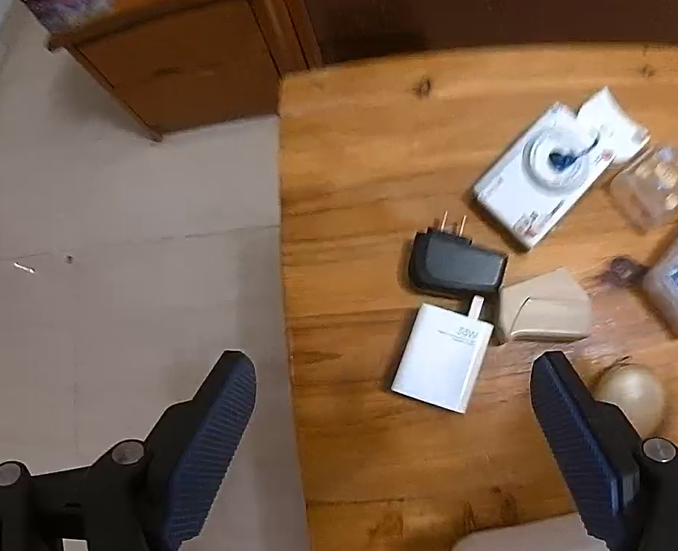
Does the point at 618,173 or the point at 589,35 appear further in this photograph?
the point at 589,35

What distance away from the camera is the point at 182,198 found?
108.7 centimetres

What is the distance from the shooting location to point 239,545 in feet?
2.872

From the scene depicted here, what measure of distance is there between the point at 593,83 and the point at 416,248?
20.7cm

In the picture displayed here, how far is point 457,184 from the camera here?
0.302 meters

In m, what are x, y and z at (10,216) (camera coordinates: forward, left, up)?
(1.191, 1.062, 0.159)

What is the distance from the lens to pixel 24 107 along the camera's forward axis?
4.291 ft

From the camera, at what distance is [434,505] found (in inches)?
10.11

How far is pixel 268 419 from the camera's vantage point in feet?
3.049

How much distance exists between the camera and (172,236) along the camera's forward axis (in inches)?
41.97

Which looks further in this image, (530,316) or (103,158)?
(103,158)

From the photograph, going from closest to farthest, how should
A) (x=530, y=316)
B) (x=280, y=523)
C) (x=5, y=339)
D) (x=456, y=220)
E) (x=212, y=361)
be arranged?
1. (x=530, y=316)
2. (x=456, y=220)
3. (x=280, y=523)
4. (x=212, y=361)
5. (x=5, y=339)

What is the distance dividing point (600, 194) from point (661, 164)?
0.168 feet

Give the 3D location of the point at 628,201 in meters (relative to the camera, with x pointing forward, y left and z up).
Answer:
(0.268, -0.198, 0.048)

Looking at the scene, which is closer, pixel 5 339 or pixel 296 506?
pixel 296 506

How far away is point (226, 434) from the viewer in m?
0.097

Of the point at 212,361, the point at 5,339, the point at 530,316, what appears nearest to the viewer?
the point at 530,316

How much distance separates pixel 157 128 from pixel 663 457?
124.1 cm

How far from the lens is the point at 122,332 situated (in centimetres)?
102.9

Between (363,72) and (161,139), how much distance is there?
38.14 inches

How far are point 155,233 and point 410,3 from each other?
0.803 m

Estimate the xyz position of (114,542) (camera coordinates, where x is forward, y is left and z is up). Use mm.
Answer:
(56, 35, -41)

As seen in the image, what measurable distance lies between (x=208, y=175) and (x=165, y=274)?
0.263 m
